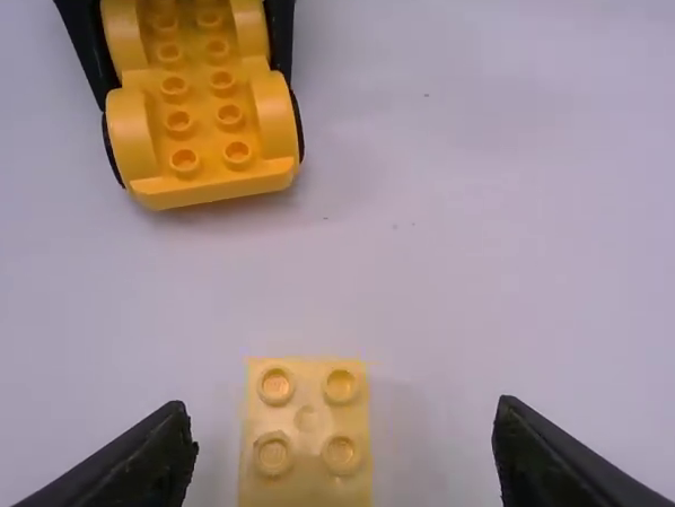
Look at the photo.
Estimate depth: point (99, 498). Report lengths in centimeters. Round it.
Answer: 6
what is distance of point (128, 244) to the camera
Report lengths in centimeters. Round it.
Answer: 15
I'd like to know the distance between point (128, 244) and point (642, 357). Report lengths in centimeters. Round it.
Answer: 18
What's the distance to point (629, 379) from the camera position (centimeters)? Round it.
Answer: 15
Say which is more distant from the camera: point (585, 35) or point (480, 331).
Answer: point (585, 35)
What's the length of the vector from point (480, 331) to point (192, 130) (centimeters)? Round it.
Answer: 12
